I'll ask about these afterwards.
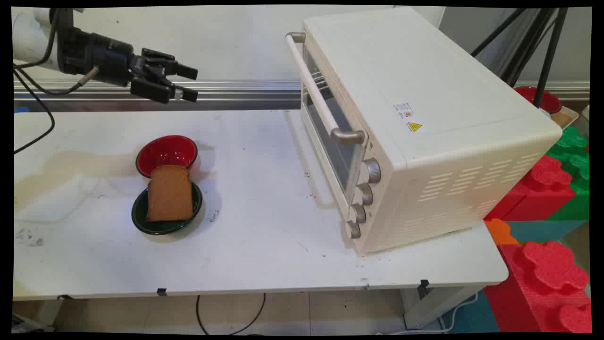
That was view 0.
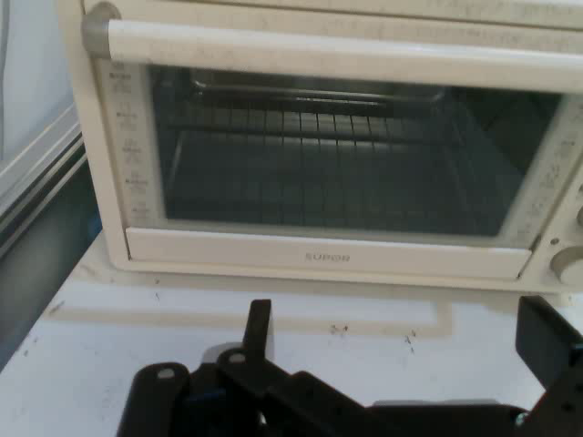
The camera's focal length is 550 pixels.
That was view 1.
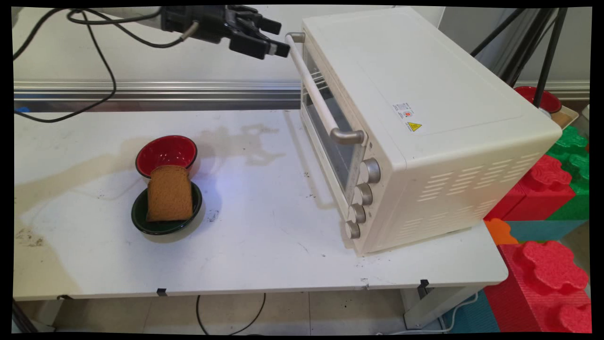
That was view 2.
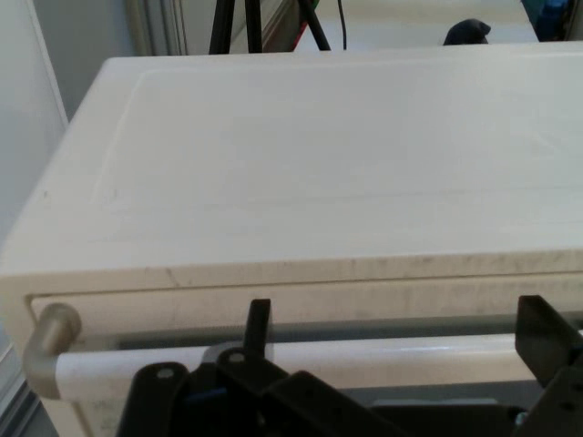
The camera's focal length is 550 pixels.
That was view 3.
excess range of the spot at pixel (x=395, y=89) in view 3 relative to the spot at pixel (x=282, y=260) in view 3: 6.8 inches
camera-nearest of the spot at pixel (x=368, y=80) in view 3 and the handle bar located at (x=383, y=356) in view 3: the handle bar located at (x=383, y=356) in view 3
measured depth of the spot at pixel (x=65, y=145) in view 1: 30.3 inches
